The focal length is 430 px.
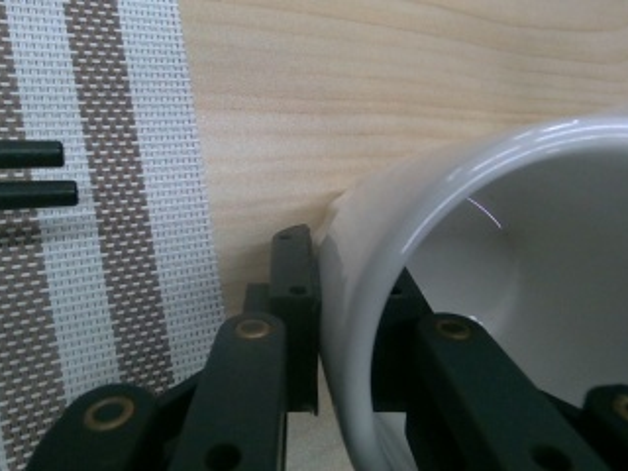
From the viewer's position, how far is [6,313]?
8.2 cm

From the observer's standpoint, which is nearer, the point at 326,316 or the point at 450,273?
the point at 326,316

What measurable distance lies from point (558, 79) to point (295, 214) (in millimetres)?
138

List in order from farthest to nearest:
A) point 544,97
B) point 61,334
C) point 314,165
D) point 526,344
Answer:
point 544,97 → point 526,344 → point 314,165 → point 61,334

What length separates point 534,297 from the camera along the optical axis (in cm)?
14.8

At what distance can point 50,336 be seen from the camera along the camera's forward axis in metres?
0.085

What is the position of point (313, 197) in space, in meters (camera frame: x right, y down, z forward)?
(-0.001, -0.011, 0.120)

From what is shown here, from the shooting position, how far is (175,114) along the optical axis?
0.332 feet

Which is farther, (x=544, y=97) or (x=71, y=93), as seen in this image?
(x=544, y=97)

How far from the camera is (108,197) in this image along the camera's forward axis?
0.304 feet

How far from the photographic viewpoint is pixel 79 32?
91 mm

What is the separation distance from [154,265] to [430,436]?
0.067 meters

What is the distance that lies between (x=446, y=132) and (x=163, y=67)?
9.4cm

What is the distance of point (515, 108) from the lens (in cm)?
16.7

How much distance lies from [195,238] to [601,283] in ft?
0.369

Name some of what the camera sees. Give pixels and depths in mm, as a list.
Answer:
- striped placemat (124, 148): 95 mm
- tilted white cup (499, 295): 148 mm

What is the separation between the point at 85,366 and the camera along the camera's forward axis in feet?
0.289

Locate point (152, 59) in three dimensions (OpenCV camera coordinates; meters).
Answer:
(-0.039, -0.042, 0.099)
